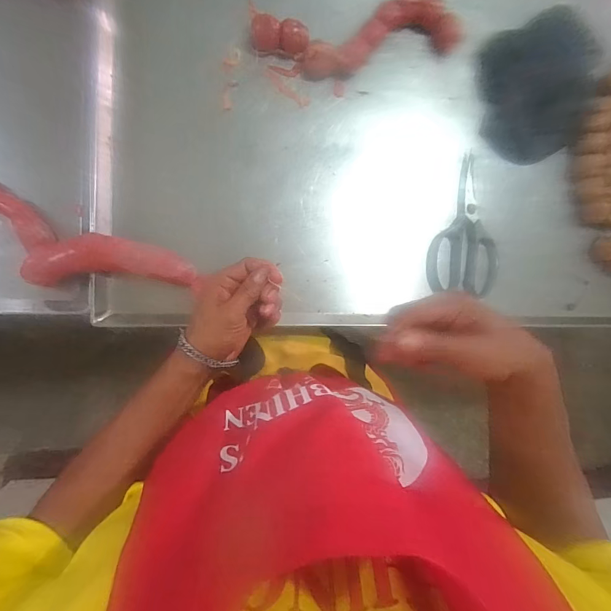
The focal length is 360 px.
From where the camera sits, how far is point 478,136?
53.1cm

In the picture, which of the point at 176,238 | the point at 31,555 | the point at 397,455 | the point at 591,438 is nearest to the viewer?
the point at 397,455

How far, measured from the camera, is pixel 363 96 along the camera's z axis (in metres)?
0.49

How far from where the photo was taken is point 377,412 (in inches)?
10.75

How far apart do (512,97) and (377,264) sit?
12.60 inches

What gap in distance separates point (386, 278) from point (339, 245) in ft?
0.27

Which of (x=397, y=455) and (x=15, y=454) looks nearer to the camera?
(x=397, y=455)

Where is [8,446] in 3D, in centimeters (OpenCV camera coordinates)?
(-97.2, 46.0, 113.9)

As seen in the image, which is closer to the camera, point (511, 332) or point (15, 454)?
point (511, 332)

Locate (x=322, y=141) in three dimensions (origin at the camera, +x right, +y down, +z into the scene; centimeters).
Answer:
(2.2, -22.0, 47.6)

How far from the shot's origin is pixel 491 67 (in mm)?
519

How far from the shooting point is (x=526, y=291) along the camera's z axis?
59.0 cm

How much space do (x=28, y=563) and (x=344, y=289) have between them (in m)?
0.40

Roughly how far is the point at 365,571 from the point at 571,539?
23.8cm

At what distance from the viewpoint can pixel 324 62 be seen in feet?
1.50

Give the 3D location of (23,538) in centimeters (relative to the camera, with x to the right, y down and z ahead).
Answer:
(-21.5, 17.7, 26.6)

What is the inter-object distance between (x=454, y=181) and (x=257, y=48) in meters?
0.32

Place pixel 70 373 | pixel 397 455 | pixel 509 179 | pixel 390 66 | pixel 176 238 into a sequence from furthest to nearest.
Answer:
pixel 70 373, pixel 509 179, pixel 390 66, pixel 176 238, pixel 397 455

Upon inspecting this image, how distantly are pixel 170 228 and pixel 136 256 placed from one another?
0.199ft

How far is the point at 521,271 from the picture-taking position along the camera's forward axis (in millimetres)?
582

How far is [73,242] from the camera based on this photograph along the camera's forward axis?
0.38 metres

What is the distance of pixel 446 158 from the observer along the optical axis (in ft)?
1.72

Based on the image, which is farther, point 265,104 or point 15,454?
point 15,454
